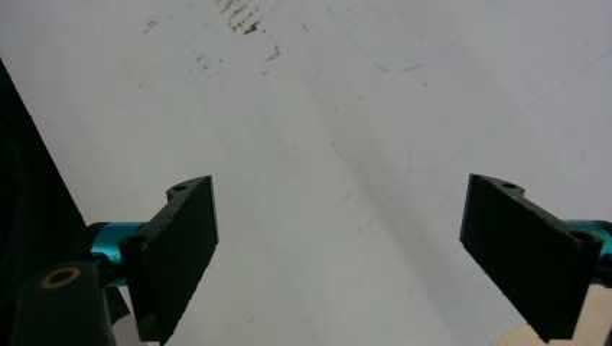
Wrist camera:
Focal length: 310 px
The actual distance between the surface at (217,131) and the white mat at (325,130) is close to 3.8 inches.
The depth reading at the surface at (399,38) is 9.7 inches.
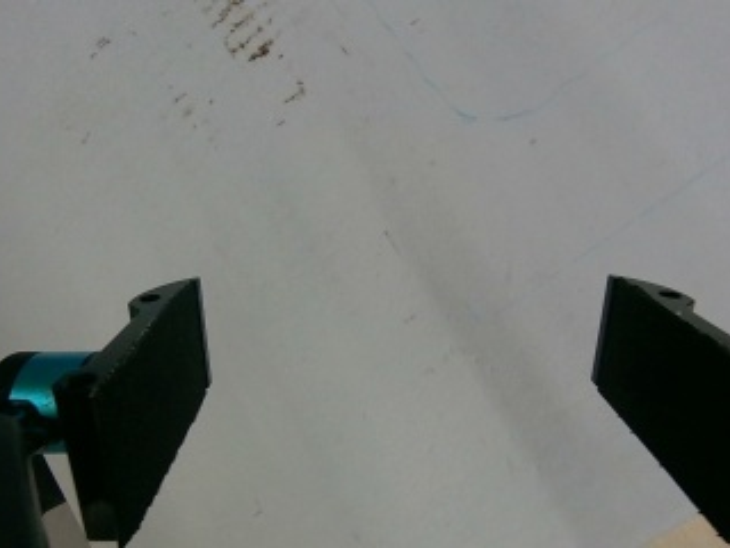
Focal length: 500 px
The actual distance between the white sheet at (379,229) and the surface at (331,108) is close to 2.8 inches.
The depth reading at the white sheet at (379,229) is 10.1 inches.
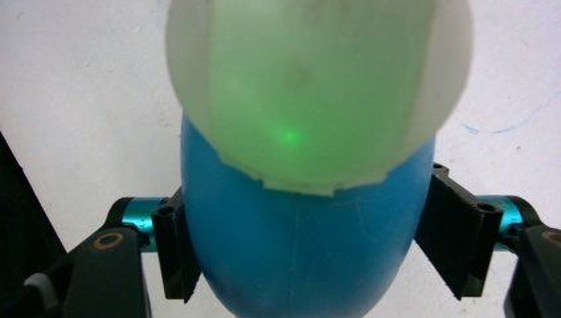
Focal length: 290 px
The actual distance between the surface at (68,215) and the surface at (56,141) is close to 2.4 inches.
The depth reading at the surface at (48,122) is 9.2 inches.
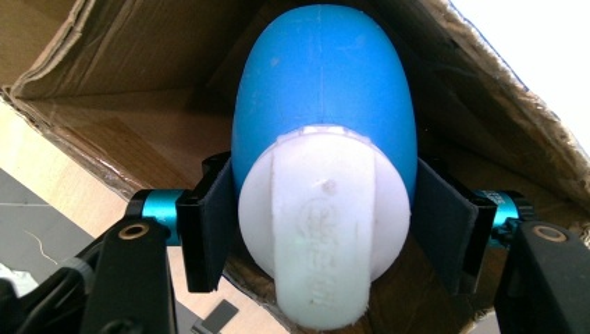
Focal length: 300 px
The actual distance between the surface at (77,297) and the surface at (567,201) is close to 5.5 inches.
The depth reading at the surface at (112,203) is 10.9 inches.
